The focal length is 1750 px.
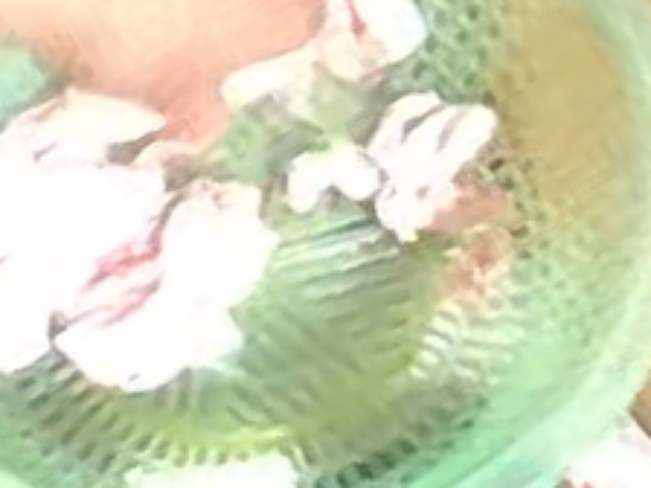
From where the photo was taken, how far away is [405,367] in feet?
1.86

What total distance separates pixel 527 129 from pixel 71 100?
15.0cm

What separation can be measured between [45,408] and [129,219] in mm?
68

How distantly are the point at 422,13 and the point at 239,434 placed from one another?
15.1 cm

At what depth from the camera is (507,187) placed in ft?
1.90

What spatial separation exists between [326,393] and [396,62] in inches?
4.54

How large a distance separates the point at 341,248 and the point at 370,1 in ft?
0.27

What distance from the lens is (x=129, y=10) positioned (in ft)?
1.40

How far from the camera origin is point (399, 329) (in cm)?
57.0

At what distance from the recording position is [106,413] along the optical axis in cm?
55.9

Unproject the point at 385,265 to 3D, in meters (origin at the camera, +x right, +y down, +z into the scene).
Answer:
(0.019, 0.007, 0.577)

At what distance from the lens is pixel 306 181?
1.912ft

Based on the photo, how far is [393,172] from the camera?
1.907 feet

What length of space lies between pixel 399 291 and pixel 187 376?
0.242ft

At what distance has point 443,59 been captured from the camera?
1.921ft

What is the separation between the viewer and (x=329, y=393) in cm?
56.6

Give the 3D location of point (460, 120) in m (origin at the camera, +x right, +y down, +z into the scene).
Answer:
(0.044, -0.041, 0.583)

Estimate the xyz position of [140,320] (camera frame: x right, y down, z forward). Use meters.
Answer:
(-0.058, 0.024, 0.549)
